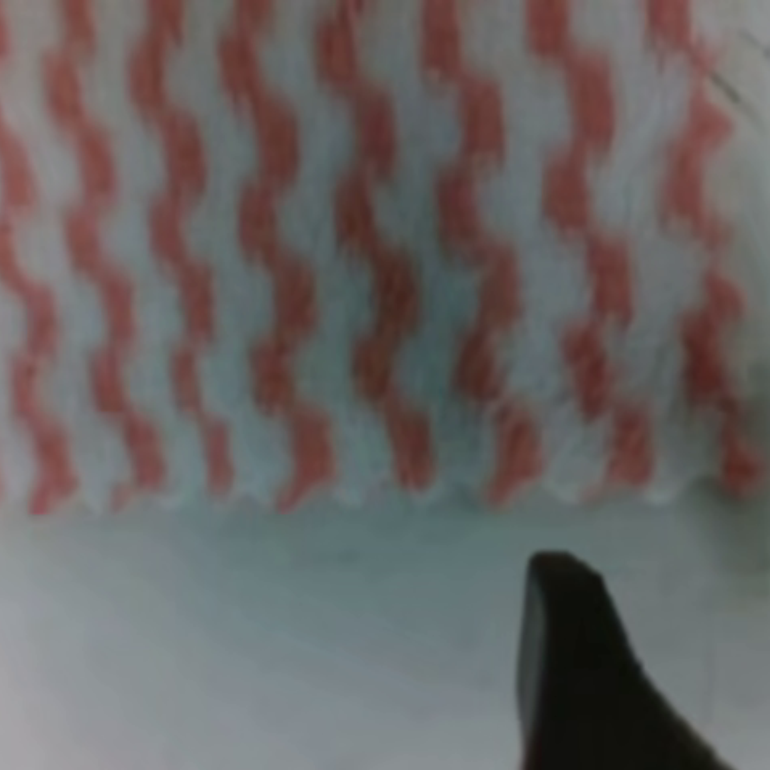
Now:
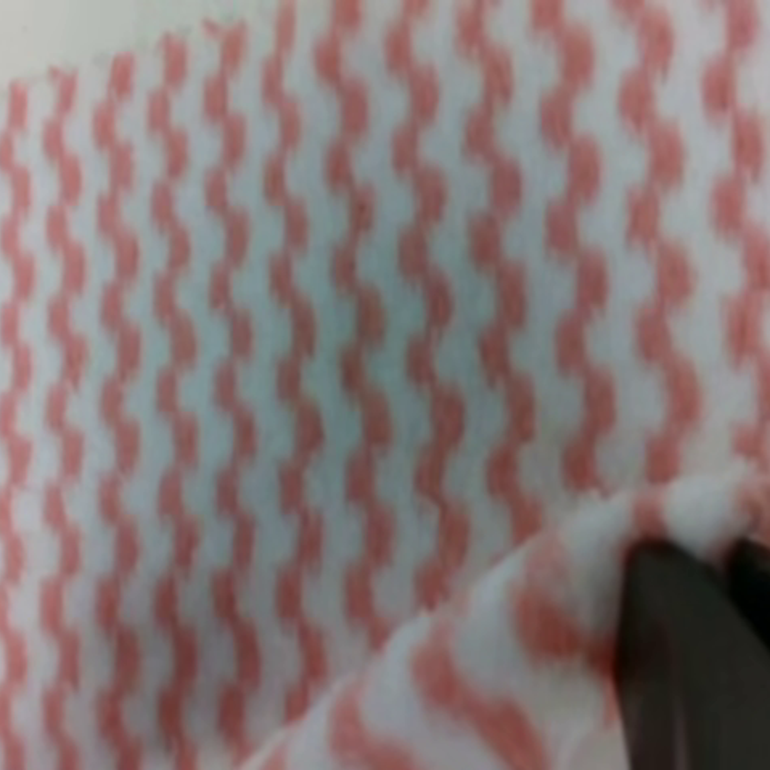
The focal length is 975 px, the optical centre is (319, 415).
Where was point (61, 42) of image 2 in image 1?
out of view
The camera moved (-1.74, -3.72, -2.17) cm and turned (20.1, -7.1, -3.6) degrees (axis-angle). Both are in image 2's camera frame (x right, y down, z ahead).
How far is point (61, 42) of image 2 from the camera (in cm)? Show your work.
In image 1: out of view, so can't triangulate
Depth by eye ≈ 21.6 cm
